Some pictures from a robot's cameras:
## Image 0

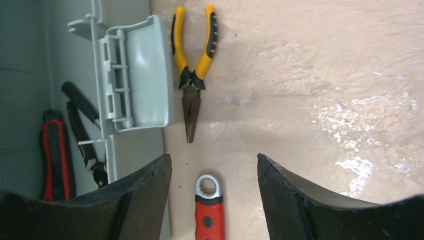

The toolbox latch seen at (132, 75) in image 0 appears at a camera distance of 18.5 centimetres.
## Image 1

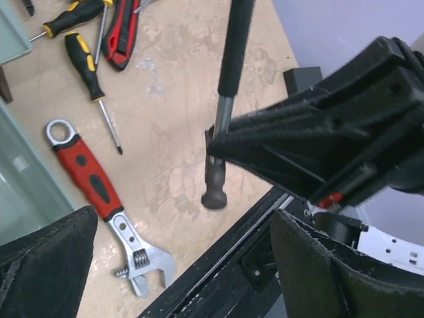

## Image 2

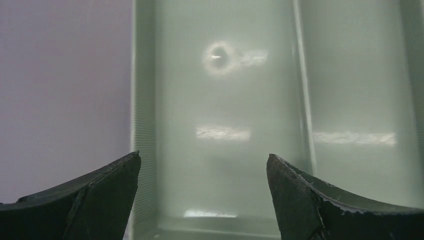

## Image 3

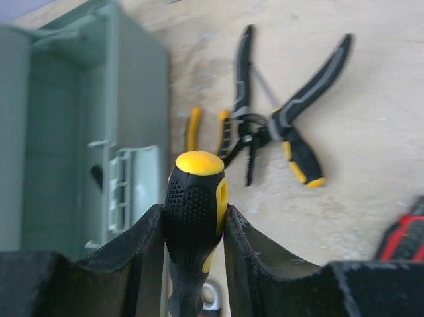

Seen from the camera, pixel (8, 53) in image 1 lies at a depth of 25.2 centimetres.
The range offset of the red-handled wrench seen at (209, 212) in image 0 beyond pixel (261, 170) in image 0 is 11.4 centimetres.
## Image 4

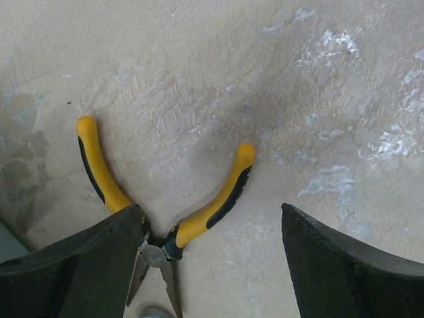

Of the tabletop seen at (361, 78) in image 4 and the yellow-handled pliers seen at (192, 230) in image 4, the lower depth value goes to the tabletop.
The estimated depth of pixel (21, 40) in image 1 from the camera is 25.7 centimetres.
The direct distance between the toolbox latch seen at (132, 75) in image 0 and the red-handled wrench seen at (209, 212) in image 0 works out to 17.1 centimetres.
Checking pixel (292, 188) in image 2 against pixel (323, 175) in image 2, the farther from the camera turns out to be pixel (323, 175) in image 2.
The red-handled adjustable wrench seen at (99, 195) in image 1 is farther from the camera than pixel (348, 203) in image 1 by 16.0 centimetres.
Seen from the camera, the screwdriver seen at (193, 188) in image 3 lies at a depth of 12.3 centimetres.
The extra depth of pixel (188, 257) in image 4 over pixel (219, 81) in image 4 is 3.9 centimetres.
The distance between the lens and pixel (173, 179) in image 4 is 19.6 centimetres.
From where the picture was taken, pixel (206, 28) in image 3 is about 36.1 centimetres away.
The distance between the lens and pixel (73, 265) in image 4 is 7.7 centimetres.
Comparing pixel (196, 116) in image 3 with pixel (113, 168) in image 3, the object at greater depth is pixel (196, 116) in image 3.
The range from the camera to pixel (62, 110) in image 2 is 38.4 centimetres.
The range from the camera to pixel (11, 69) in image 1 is 33.2 centimetres.
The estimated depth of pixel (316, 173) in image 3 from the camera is 25.9 centimetres.
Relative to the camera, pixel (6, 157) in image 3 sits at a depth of 30.6 centimetres.
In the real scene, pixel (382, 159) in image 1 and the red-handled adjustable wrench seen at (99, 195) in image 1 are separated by 29.9 centimetres, point to point.
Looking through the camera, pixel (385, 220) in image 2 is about 4.7 centimetres away.
